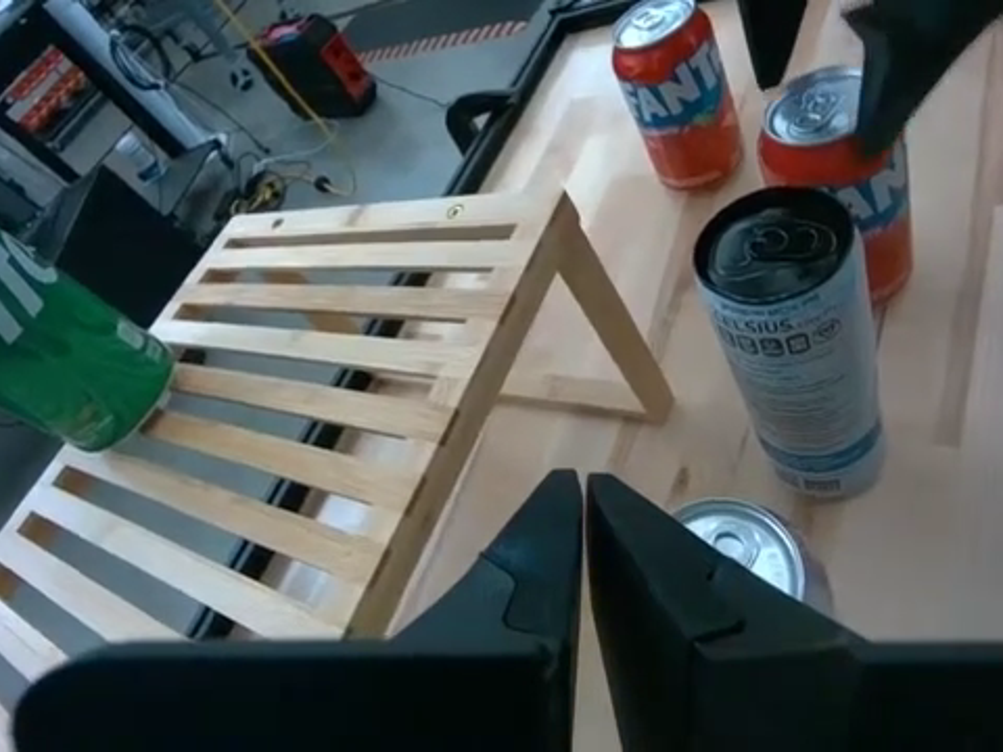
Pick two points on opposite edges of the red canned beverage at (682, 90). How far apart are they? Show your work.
True size ≈ 6.3 cm
Opposite edges: (629, 107), (725, 78)
Size in the image = √((725 − 629)² + (107 − 78)²) = 100 px
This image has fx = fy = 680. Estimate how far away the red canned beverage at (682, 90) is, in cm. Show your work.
Distance from the camera = focal length × true size ÷ size in the image = 680 × 6.3 ÷ 100 = 42.8 cm
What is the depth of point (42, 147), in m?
2.857
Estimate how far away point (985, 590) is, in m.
0.281
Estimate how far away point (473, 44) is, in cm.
281.7
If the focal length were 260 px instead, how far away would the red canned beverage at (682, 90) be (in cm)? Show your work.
Distance from the camera = focal length × true size ÷ size in the image = 260 × 6.3 ÷ 100 = 16.4 cm
